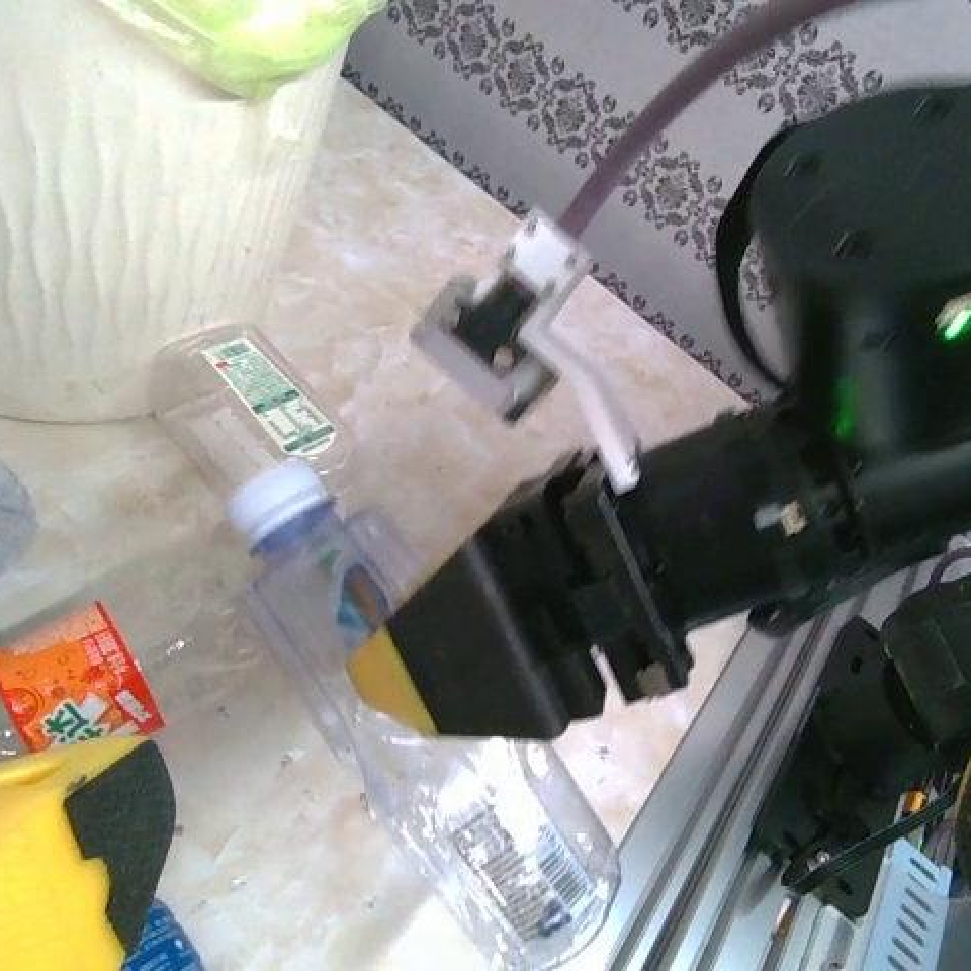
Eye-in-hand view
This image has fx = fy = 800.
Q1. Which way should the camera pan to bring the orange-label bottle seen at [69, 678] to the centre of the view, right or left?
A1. Left.

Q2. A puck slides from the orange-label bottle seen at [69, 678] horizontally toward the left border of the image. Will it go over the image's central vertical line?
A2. No.

